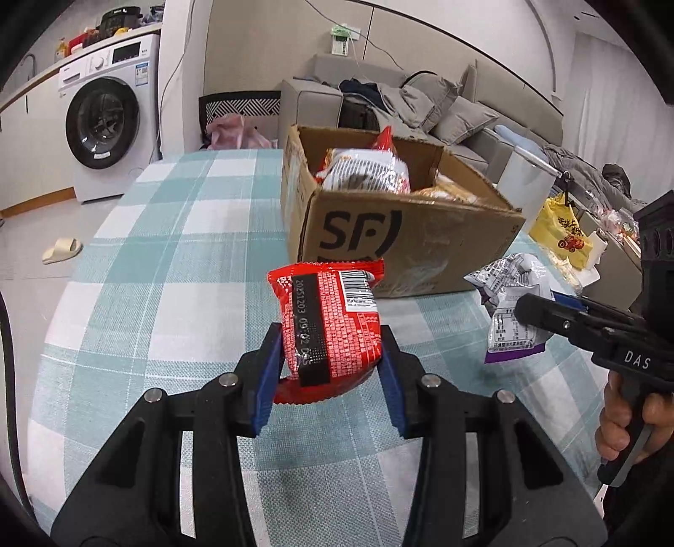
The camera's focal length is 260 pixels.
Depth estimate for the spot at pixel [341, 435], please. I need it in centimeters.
16.9
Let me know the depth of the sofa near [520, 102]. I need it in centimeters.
213.6
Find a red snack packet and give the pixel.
[329, 324]
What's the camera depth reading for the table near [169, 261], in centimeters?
27.2
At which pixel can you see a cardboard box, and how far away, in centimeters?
[405, 248], 22.6 cm
